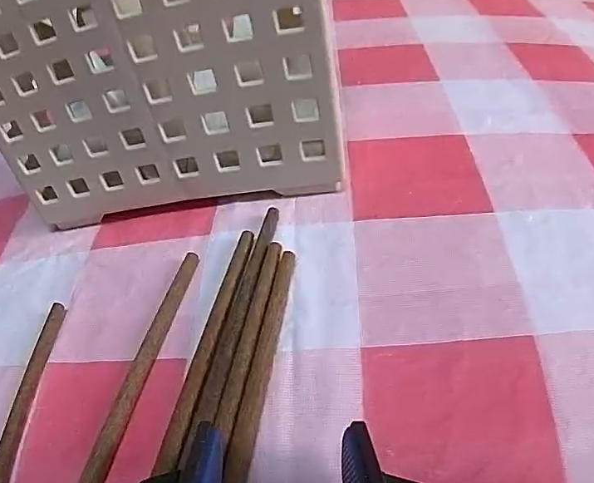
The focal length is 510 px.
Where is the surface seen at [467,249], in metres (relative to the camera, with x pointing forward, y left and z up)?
(0.178, -0.061, -0.002)

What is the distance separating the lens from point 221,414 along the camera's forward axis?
14.0 centimetres

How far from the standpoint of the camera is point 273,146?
0.196m

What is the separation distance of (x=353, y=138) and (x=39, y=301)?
158 millimetres

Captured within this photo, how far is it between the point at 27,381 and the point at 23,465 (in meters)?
0.033

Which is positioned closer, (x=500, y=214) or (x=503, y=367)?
(x=503, y=367)

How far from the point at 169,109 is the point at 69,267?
0.081m

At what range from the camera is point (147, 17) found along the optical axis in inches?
6.10

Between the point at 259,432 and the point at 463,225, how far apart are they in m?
0.107

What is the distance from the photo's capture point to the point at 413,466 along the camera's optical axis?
12.5 cm

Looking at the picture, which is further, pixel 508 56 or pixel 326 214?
pixel 508 56

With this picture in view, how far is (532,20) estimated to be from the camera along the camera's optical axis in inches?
13.33

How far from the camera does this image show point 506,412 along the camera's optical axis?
5.17 inches

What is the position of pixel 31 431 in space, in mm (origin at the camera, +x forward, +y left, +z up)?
(148, 90, -62)

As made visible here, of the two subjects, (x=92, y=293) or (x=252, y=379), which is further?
(x=92, y=293)

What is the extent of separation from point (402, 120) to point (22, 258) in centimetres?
19.3

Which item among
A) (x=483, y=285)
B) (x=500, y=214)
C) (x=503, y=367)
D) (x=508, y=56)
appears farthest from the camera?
(x=508, y=56)

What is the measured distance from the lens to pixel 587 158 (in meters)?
0.209

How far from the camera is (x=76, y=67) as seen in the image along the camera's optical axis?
0.549 ft

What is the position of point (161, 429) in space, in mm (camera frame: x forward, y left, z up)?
(144, 41, -56)

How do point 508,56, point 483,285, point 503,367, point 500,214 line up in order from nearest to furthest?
1. point 503,367
2. point 483,285
3. point 500,214
4. point 508,56

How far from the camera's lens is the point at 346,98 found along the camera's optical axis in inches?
10.59

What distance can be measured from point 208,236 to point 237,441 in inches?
3.62
